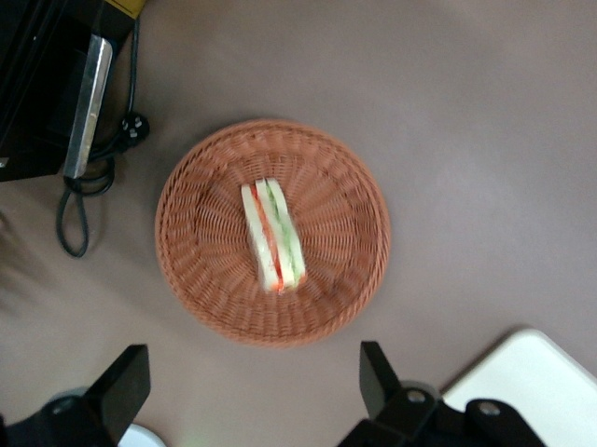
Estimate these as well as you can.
z offset pixel (x=405, y=42) from pixel (x=79, y=24): 7.5 centimeters.
closer one (the basket near (x=340, y=234), the sandwich near (x=271, y=236)): The sandwich.
distance camera to pixel (x=465, y=26): 42.9 centimeters.
